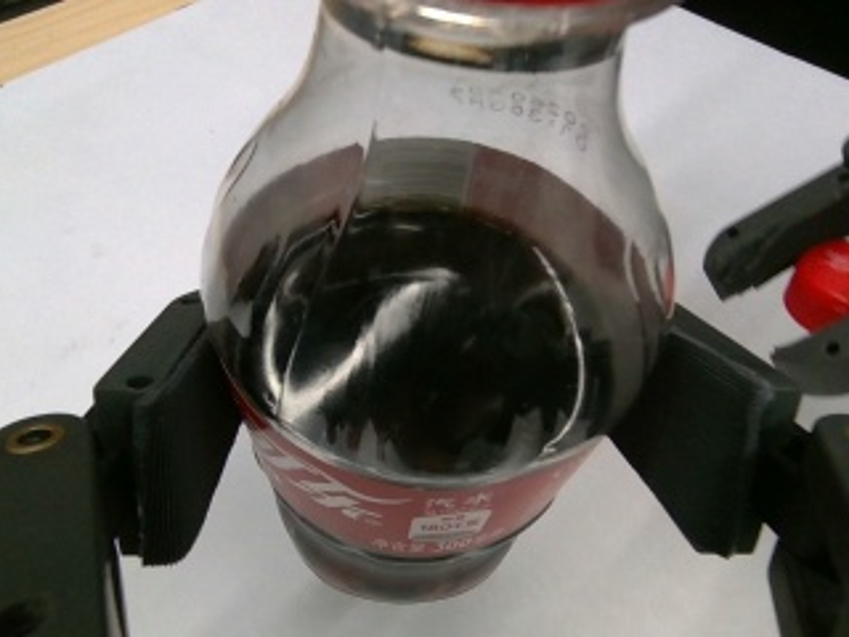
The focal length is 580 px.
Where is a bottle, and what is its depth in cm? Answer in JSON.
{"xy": [436, 285], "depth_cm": 6.7}
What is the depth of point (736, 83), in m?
0.358
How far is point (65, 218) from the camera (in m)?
0.267
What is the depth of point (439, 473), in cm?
7.1
